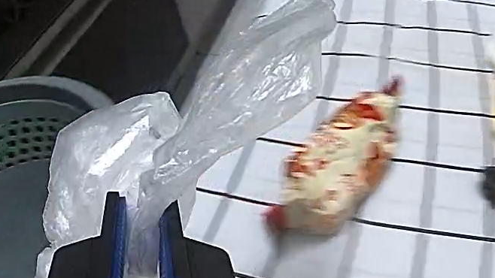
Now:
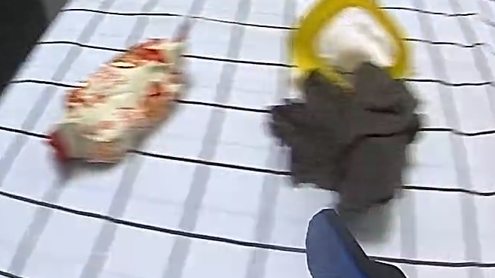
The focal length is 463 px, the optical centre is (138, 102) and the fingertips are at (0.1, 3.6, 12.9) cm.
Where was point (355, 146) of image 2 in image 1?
out of view
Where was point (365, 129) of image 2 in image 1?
out of view
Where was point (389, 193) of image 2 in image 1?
out of view
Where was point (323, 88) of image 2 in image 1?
out of view
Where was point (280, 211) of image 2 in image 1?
out of view
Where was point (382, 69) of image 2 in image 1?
out of view
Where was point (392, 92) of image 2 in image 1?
out of view
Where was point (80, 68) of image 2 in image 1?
[281, 121]
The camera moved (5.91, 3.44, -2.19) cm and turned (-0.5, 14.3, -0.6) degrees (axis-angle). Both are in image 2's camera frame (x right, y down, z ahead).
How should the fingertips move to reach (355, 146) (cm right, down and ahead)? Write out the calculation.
Same point in image 1: out of view, so can't triangulate
Estimated depth ≈ 20.6 cm
Right of the camera ≈ 10.5 cm
Down from the camera ≈ 2.1 cm
From the fingertips = (right, down, depth) − fingertips = (10.5, 2.1, 20.6) − (0.1, 3.6, 12.9) = (10.4, -1.5, 7.7) cm
Between the fingers? no
